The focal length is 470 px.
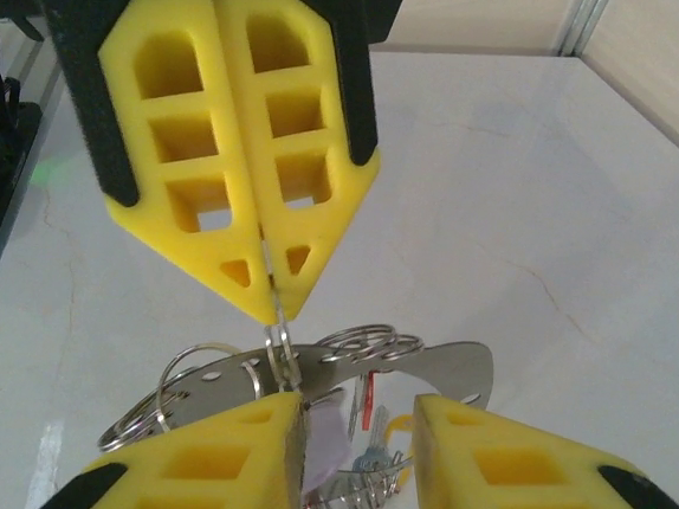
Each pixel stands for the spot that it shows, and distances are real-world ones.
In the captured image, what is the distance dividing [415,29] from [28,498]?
2.324ft

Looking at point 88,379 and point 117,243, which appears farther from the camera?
point 117,243

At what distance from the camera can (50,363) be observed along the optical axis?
11.49 inches

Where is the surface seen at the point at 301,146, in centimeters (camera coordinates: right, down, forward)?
(-0.7, -2.0, 8.6)

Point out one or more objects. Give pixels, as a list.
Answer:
- keyring (447, 368)
- keys (328, 443)

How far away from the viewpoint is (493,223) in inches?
16.70

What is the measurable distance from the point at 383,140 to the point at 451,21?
1.096ft

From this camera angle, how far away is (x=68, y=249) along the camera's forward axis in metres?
0.353

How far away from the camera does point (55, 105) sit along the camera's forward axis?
47.4cm

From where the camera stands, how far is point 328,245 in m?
0.093

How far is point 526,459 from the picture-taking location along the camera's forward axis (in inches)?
2.78

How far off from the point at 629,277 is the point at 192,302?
363 mm

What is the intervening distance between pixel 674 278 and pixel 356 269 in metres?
0.286

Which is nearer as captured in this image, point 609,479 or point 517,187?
point 609,479

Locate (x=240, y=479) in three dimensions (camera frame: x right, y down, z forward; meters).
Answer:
(-0.013, 0.030, 0.062)

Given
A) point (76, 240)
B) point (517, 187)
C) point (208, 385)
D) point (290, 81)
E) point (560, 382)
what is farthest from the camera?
point (517, 187)

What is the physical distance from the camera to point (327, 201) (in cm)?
9.1

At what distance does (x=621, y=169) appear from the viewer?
19.99 inches
